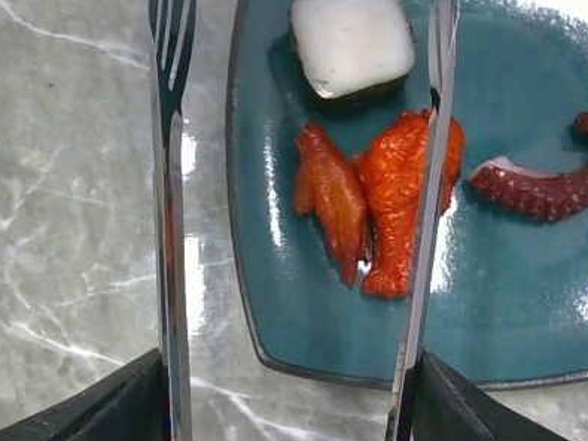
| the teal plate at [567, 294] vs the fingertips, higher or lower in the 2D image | higher |
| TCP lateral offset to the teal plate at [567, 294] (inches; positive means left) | -4.1 |
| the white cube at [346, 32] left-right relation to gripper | right |
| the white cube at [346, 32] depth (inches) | 8.4 |
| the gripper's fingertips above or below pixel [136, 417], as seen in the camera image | above |
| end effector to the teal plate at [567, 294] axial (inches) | 2.5 |
